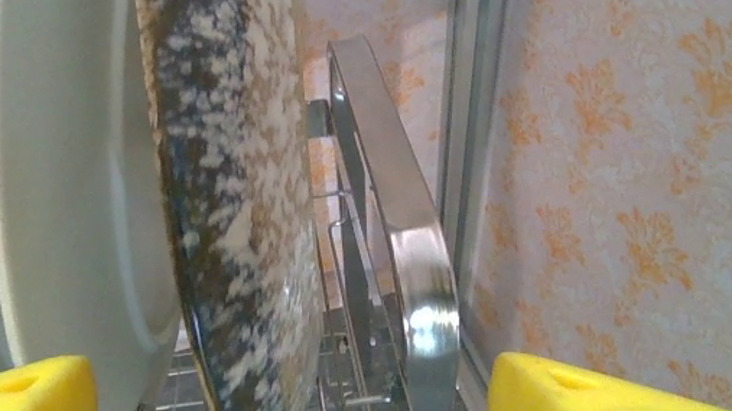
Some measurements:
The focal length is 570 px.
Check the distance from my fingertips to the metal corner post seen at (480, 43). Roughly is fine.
About 0.39 metres.
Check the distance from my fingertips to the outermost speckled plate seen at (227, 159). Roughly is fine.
About 0.04 metres.
